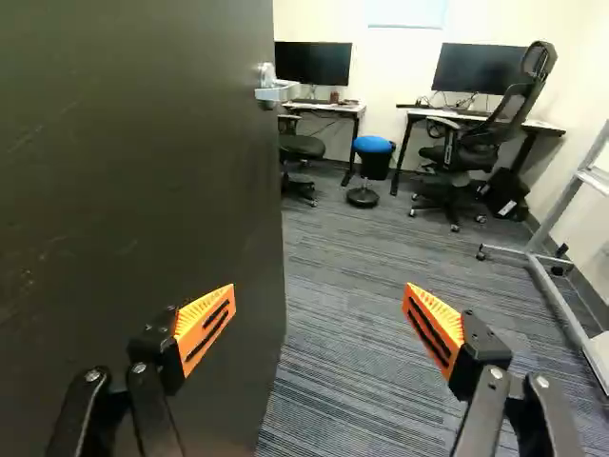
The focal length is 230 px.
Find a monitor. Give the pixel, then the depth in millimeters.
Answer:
(312,64), 2306 millimeters

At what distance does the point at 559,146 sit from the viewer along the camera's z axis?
1.78 m

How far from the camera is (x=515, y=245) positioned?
68.92 inches

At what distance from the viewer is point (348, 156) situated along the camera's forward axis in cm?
293.6

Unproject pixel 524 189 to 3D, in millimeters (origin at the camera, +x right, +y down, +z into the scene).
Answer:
(1875, -424, 1974)

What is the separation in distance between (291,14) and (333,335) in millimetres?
3111

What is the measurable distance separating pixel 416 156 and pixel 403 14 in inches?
52.38

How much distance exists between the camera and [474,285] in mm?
1389

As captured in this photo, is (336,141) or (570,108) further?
(336,141)

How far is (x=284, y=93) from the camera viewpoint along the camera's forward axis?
42.7cm

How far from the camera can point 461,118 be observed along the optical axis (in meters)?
1.92

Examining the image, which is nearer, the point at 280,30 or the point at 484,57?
the point at 484,57

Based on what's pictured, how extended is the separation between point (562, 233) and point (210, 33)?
2.33m

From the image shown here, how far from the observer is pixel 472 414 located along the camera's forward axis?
0.282 feet

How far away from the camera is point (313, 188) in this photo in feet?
7.95

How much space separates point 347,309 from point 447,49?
234.0 centimetres

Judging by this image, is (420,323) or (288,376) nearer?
(420,323)

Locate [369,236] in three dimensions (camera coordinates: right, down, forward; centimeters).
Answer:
(44.7, -1.2, 177.9)
